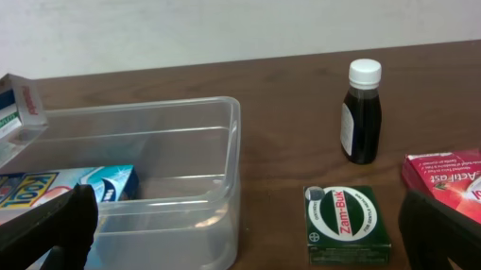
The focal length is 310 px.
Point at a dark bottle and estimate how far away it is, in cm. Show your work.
Position in the image: (360, 118)
Endpoints: (342, 111), (380, 111)
Size in pixels = 380 - 342 = 38 px
True size: about 3.7 cm
Depth = focal length * true size / size in pixels = 310 * 3.7 / 38 = 30.2 cm
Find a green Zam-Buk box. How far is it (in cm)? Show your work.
Position in the image: (348, 238)
Endpoints: (306, 225), (383, 225)
Size in pixels = 383 - 306 = 77 px
True size: about 6.1 cm
Depth = focal length * true size / size in pixels = 310 * 6.1 / 77 = 24.6 cm
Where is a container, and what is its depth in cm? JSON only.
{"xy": [167, 231], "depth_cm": 20.4}
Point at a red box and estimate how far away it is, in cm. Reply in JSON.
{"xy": [455, 176], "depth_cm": 26.7}
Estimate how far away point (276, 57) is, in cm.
60.8
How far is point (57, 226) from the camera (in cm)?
7.6
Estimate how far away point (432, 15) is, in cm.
55.8
